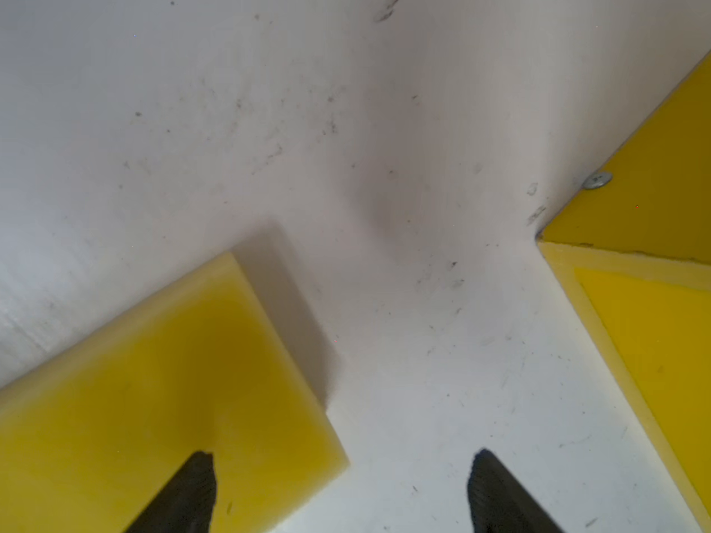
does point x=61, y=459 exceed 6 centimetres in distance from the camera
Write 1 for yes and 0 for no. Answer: 1
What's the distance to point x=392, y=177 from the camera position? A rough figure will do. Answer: Depth: 14 centimetres.
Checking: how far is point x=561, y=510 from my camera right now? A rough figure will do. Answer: Maybe 20 centimetres.
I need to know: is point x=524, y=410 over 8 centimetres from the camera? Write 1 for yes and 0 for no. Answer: 1
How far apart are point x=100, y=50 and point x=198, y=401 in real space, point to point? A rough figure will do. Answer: Around 10 centimetres, point to point.
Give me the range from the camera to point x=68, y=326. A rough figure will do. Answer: I'd say 11 centimetres.
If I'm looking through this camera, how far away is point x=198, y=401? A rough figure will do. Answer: Somewhere near 10 centimetres.
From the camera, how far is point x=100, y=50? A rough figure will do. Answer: 10 centimetres, roughly.
